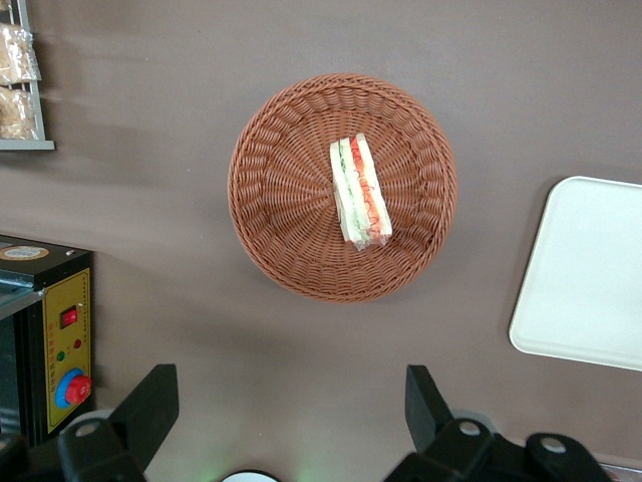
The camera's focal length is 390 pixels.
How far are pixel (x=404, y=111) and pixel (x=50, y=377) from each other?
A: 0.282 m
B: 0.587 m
B: 0.587 m
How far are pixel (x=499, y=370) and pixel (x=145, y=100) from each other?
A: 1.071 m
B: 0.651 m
B: 0.651 m
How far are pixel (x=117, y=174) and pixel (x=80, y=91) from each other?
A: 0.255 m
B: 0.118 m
B: 0.118 m
